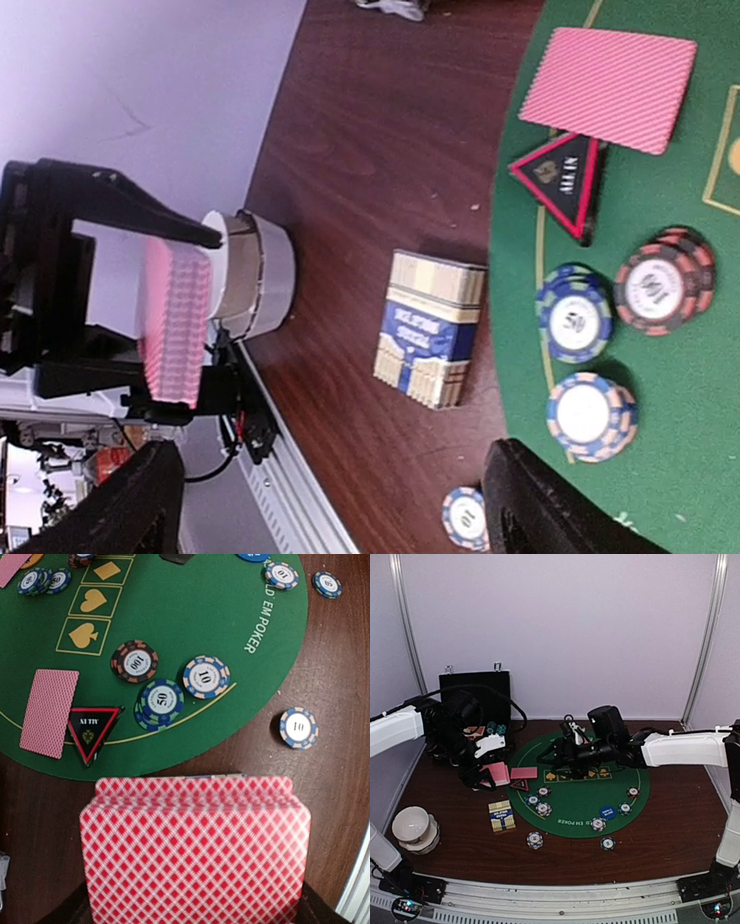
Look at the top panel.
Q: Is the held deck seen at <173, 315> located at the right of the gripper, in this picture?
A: No
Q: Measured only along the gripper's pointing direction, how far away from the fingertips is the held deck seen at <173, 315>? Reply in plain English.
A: Looking down the gripper's axis, the fingertips are behind the held deck seen at <173, 315> by 77 millimetres.
